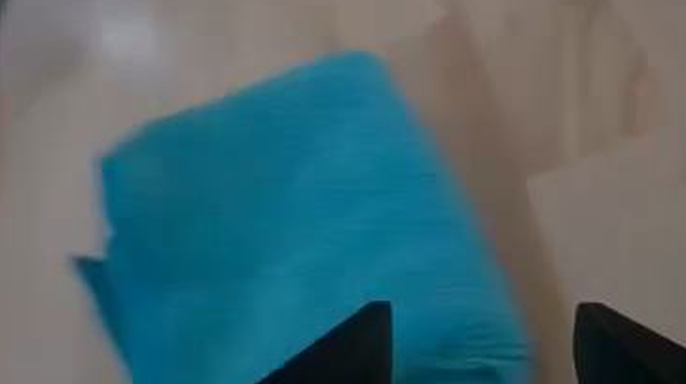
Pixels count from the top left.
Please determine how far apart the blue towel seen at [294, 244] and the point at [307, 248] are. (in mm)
4
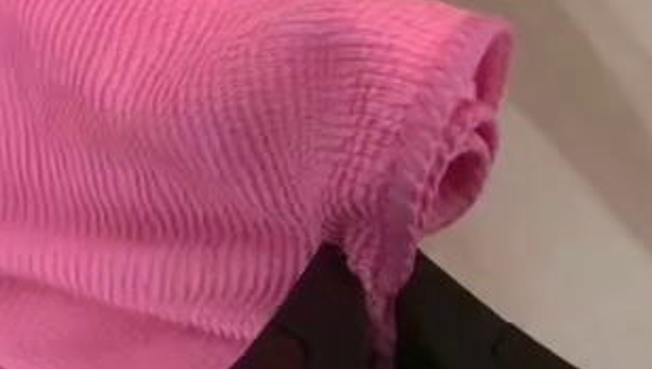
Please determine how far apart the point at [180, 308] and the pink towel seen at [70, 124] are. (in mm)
39
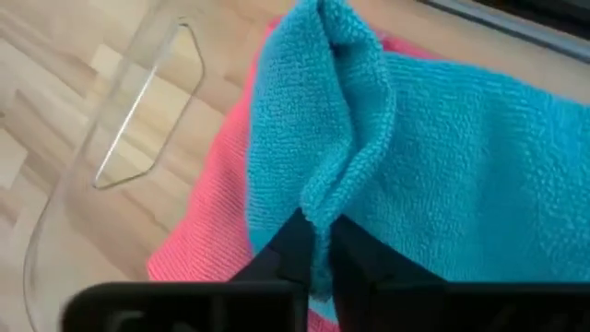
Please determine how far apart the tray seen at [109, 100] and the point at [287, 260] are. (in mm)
251
